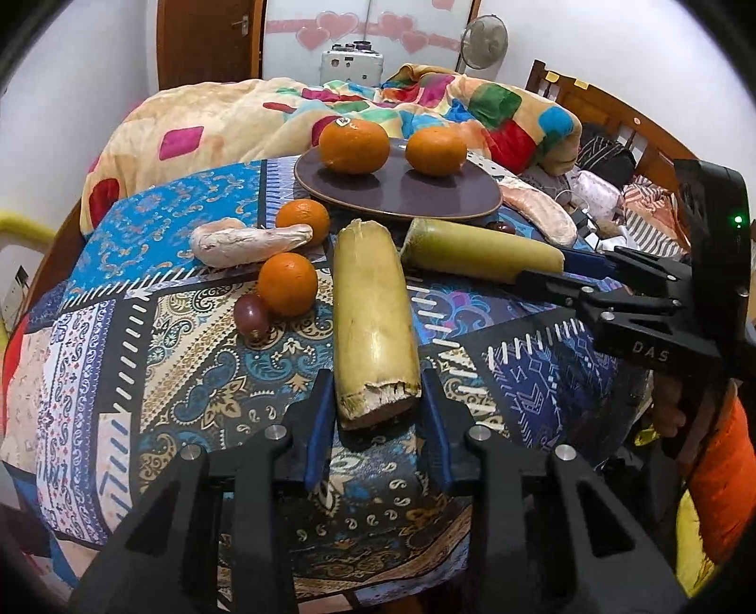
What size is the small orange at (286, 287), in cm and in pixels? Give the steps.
Real span ~ 3.3 cm
Endpoints: (281, 315), (293, 253)
Span in the image = sqrt((293 - 281)**2 + (315 - 253)**2) = 63 px
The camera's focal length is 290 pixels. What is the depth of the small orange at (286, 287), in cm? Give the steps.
Depth = focal length * real span / span in the image = 290 * 3.3 / 63 = 15.2 cm
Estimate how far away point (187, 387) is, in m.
0.118
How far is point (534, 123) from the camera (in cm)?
52.4
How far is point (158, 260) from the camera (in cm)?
17.3
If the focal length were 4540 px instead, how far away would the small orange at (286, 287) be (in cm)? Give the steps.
Depth = focal length * real span / span in the image = 4540 * 3.3 / 63 = 237.8 cm
